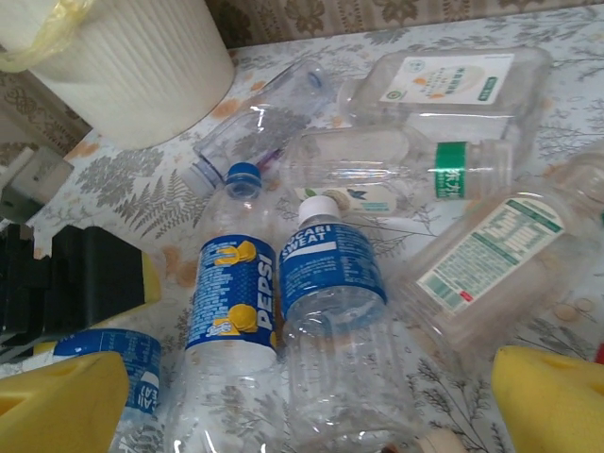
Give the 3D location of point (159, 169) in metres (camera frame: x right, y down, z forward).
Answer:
(-0.181, -0.071, 0.457)

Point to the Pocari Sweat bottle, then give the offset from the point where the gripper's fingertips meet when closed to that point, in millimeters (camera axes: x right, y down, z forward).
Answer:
(330, 283), offset (13, -4, 107)

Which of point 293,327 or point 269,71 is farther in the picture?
point 269,71

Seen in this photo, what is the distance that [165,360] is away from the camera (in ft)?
0.932

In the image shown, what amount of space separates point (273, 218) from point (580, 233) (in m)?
0.227

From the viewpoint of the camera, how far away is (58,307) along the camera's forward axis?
0.627ft

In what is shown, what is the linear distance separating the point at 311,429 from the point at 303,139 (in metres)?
0.209

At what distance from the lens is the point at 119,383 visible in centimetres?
9.1

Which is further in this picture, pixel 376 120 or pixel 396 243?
pixel 376 120

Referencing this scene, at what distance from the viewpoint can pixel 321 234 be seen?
0.729 ft

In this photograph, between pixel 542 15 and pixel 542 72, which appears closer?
pixel 542 72

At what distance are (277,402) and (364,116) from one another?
22.4 centimetres

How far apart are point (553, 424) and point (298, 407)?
0.123 m

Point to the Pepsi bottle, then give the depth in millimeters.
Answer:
[231, 302], 223 millimeters

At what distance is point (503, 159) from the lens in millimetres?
230

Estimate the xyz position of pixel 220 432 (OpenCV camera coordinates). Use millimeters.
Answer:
(-54, 133, 235)

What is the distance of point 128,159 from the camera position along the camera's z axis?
501 mm

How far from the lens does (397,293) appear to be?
0.198 meters

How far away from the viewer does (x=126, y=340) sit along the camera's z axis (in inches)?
8.96
